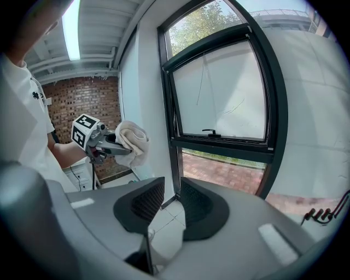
Measured from the camera, point <137, 155> is 23.4 centimeters away.
The estimated distance from point <220, 77> to point <137, 155> is 71.7 centimeters.
The camera depth at point <233, 173> is 122.4 centimeters.
The z-distance from the camera to point <110, 134> is 23.7 centimeters.
Point <213, 114> has a depth from the camera of 60.3 centimeters.
